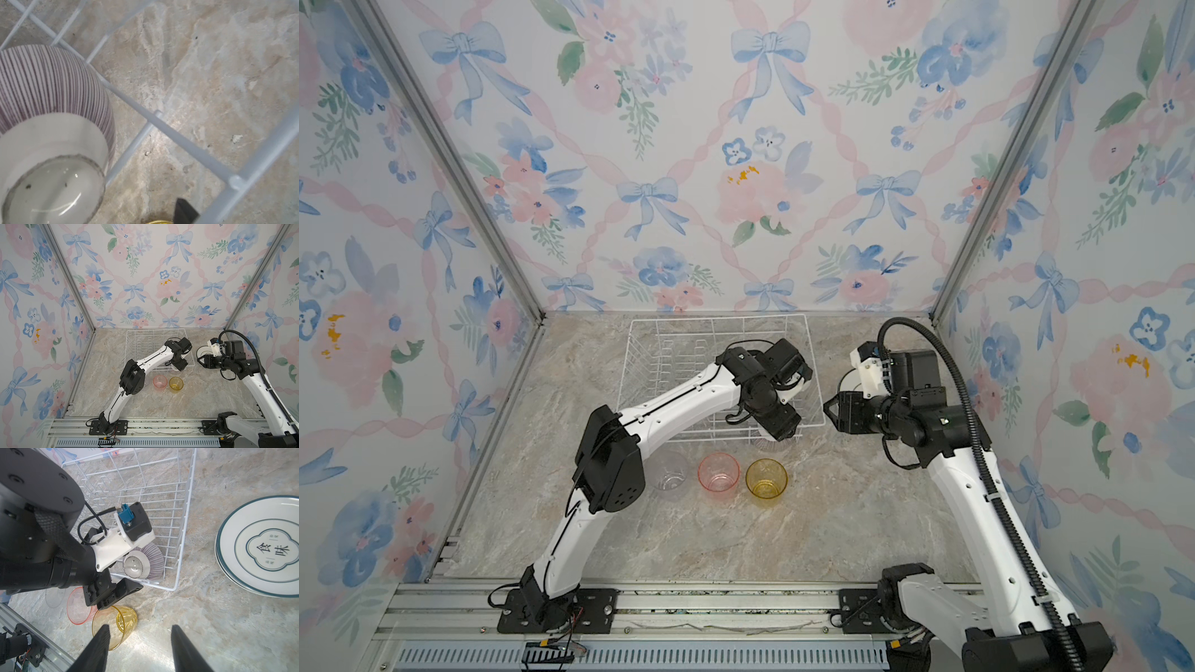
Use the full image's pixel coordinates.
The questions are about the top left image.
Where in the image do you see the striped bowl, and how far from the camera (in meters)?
(24, 116), 0.094 meters

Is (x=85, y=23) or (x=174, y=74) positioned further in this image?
(x=174, y=74)

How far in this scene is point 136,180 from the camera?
20.6 centimetres

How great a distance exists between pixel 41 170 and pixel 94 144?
1.18 inches

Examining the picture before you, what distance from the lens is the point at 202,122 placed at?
21.4 centimetres

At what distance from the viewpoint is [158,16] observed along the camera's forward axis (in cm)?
18.2

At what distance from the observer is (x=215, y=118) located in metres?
0.22

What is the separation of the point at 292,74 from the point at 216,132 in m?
0.07

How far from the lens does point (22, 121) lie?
93mm

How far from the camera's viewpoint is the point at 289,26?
0.723ft

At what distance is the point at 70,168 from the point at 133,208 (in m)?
0.12

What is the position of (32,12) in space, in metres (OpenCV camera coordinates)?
(-0.083, -0.068, 0.147)

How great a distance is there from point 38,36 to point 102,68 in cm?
5.4

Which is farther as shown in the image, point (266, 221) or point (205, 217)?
point (266, 221)

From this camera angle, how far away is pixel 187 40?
0.637ft

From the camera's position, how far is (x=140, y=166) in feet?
0.67

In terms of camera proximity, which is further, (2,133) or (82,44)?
(82,44)

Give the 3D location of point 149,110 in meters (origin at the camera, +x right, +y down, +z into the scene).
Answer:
(-0.002, -0.001, 0.196)
